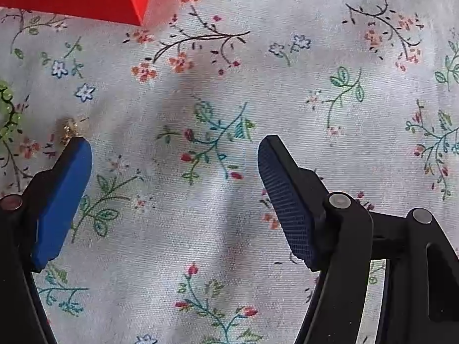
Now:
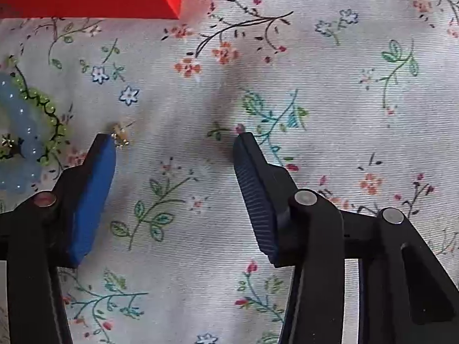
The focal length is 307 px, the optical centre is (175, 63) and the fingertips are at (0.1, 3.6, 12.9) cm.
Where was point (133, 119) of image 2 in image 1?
[86, 115]
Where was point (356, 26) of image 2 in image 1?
[308, 51]
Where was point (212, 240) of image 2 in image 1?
[154, 239]
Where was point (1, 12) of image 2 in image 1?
out of view
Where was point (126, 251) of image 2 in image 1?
[69, 244]
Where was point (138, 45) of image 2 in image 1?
[100, 45]
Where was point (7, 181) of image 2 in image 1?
out of view
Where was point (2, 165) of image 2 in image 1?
out of view
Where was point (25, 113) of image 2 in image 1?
out of view
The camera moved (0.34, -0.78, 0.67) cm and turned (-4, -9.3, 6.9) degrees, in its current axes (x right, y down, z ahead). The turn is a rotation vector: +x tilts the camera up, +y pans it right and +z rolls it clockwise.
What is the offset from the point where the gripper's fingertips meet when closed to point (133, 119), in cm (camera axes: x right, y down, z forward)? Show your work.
Same point in image 1: (86, 115)
Lens distortion: small
Without the rotation = (86, 115) rotated by (4, 9.3, -6.9) degrees = (144, 99)
Disparity in y = 99 − 119 = -20 px
Pixels from centre = 99 − 63 = 36 px
Depth = (focal length × move down − pixels from centre × move ahead) ÷ disparity = (307 × (-0.78) − 36 × 0.67) ÷ (-20) = (-239.46 − 24.12) ÷ (-20) = -263.58 ÷ (-20) = 13.2 cm
Right of the camera = (x − centre x) × depth ÷ focal length = (133 − 175) × 13.2 ÷ 307 = -1.8 cm
Down from the camera = (y − centre y) × depth ÷ focal length = (119 − 63) × 13.2 ÷ 307 = 2.4 cm
Offset = (right, down, depth) − fingertips = (-1.8, 2.4, 13.2) − (0.1, 3.6, 12.9) = (-1.9, -1.2, 0.3) cm
Would closing now pinch that exact spot? maybe
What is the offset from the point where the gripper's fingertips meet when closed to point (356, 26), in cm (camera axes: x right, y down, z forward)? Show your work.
Same point in image 1: (308, 51)
Lens distortion: too large to triangulate
Depth by eye ≈ 12.4 cm
Right of the camera ≈ 8.4 cm
Down from the camera ≈ -1.7 cm
Offset = (right, down, depth) − fingertips = (8.4, -1.7, 12.4) − (0.1, 3.6, 12.9) = (8.3, -5.3, -0.5) cm
Would closing now pinch that exact spot? no
